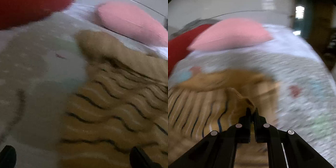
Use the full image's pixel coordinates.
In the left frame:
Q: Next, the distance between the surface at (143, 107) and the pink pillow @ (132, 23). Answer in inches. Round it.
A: roughly 20 inches
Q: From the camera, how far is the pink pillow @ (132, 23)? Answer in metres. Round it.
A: The pink pillow @ (132, 23) sits about 0.61 metres away.
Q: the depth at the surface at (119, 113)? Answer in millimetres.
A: I'd estimate 207 millimetres.
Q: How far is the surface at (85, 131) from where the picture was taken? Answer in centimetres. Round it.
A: It's roughly 17 centimetres from the lens.
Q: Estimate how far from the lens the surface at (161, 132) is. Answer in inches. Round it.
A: About 9 inches.
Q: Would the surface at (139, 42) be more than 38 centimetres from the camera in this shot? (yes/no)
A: Yes
